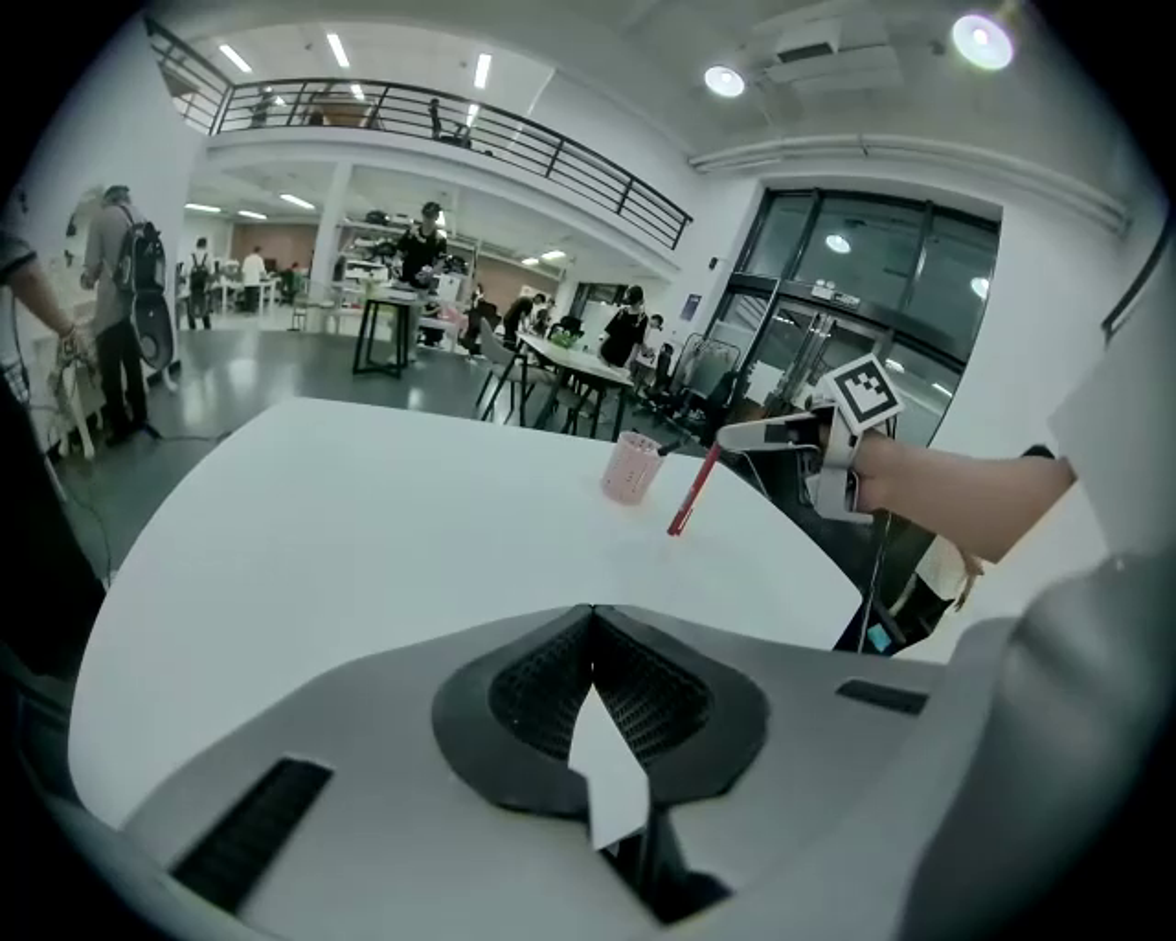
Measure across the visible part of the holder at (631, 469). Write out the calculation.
Actual span ≈ 8.0 cm
Opposite edges: (608, 459), (652, 478)
Span in pixels = √((652 - 608)² + (478 - 459)²) = 48 px
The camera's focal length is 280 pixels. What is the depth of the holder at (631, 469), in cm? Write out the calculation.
Distance from the camera = focal length × actual span / span in pixels = 280 × 8.0 / 48 = 46.7 cm
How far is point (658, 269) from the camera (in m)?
4.24
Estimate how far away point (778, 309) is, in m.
3.17
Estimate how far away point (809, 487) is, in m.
0.24
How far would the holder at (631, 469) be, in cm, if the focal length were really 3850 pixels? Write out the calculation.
Distance from the camera = focal length × actual span / span in pixels = 3850 × 8.0 / 48 = 641.7 cm
